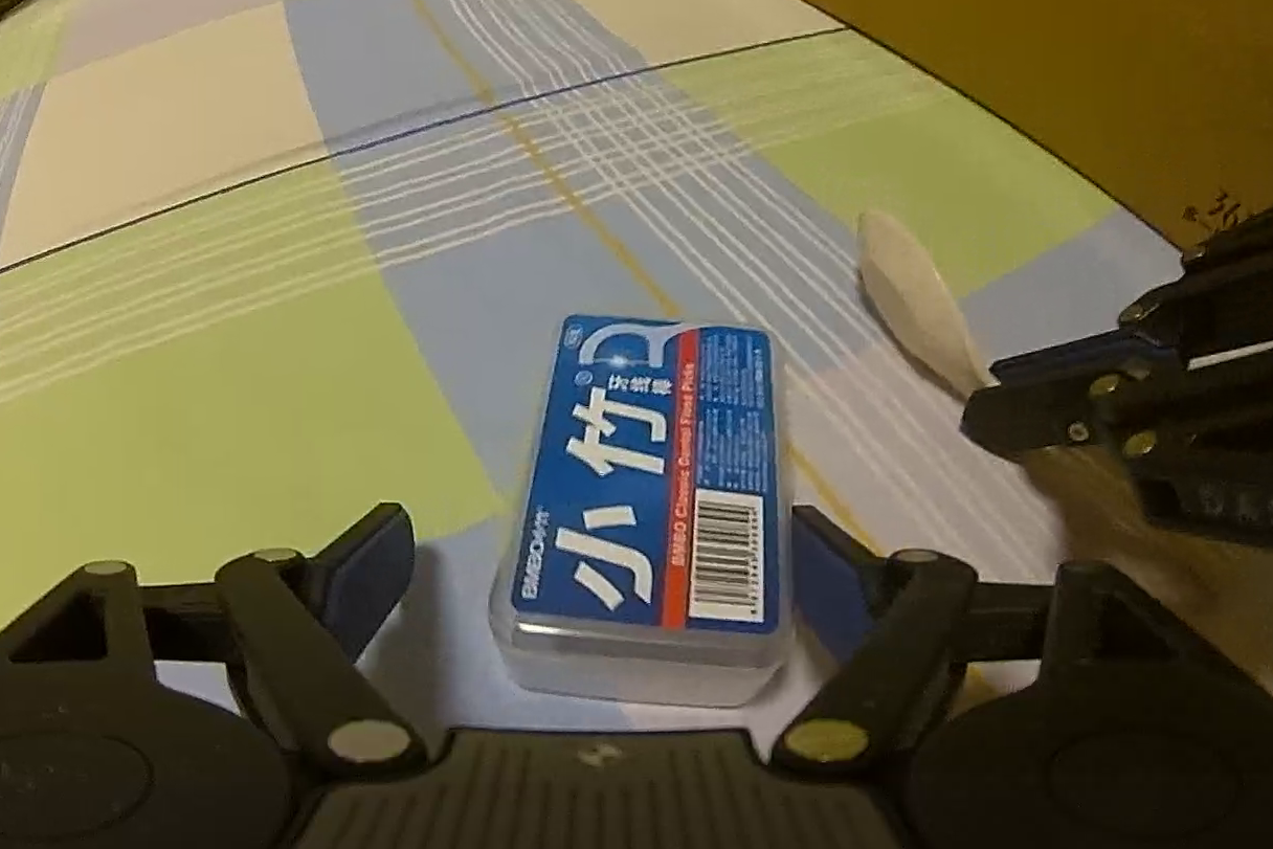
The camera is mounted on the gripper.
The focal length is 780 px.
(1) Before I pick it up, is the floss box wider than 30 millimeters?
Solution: Yes
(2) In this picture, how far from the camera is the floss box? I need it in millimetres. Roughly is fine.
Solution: Roughly 141 millimeters
